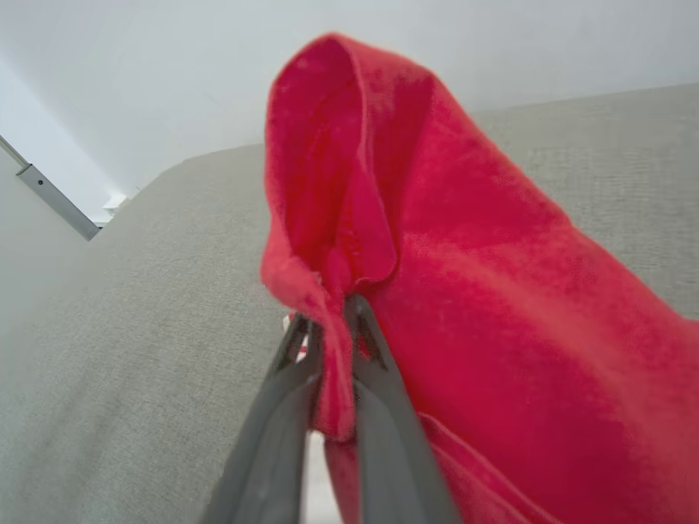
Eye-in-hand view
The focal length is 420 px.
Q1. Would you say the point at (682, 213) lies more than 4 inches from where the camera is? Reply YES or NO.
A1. YES

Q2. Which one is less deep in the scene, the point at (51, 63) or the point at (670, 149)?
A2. the point at (670, 149)

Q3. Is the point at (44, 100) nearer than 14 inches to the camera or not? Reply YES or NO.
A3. NO

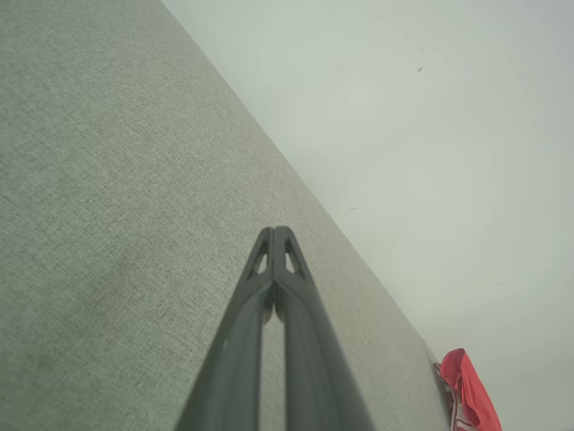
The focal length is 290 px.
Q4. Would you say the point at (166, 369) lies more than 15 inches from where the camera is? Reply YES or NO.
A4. NO

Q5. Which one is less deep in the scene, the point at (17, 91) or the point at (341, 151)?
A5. the point at (17, 91)

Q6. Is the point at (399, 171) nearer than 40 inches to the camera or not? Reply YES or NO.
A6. YES

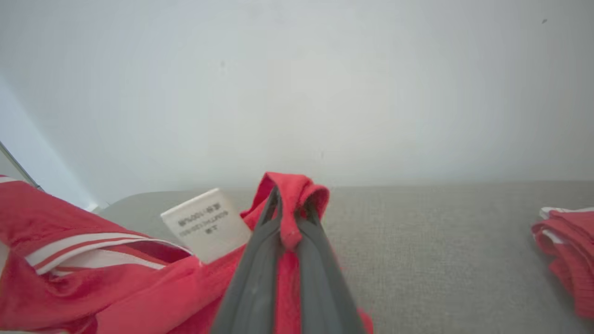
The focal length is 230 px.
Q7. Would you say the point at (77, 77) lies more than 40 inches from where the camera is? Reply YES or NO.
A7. NO

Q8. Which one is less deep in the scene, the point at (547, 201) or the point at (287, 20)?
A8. the point at (547, 201)

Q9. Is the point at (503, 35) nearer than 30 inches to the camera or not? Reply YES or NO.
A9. YES

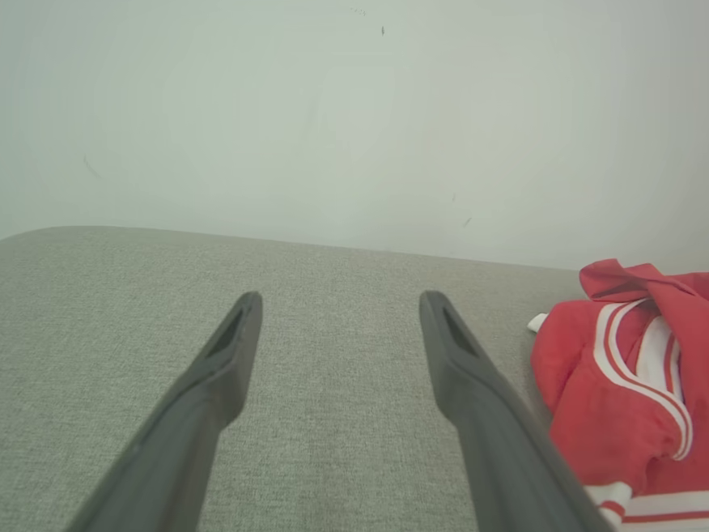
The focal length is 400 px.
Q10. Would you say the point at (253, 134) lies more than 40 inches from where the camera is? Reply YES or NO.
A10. NO

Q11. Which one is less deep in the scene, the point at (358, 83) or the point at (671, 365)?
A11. the point at (671, 365)

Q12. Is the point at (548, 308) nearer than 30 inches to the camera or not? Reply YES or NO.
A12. YES

